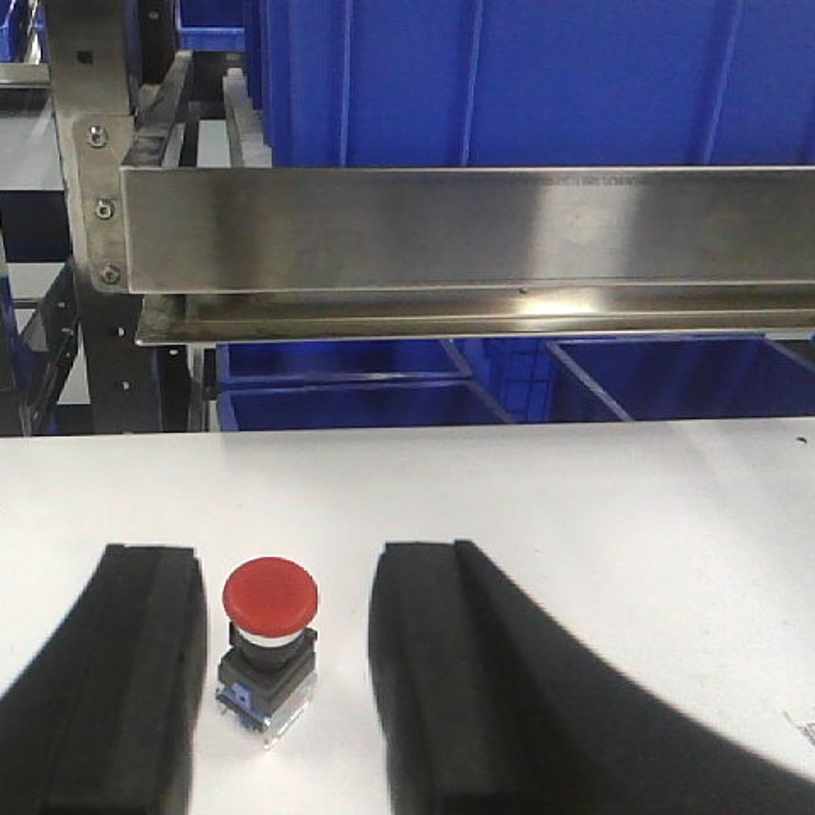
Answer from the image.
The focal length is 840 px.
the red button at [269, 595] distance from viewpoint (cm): 32.9
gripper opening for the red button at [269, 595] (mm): 37
